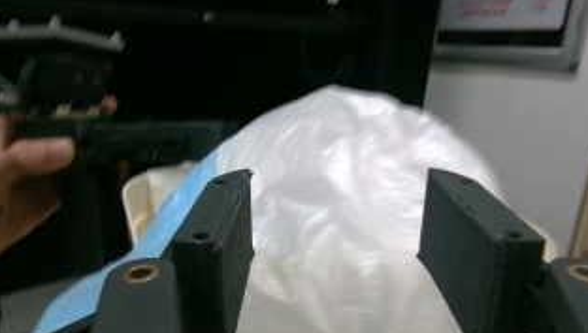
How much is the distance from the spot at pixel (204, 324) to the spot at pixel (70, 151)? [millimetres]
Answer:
about 203 mm
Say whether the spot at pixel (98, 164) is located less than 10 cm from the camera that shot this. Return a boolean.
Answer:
false
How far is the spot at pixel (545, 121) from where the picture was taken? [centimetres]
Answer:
about 138.0 cm
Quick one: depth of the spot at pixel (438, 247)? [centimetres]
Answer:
about 9.5 cm
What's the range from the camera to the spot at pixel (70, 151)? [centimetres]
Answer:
about 23.9 cm
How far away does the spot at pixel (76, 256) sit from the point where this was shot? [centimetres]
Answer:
about 28.2 cm
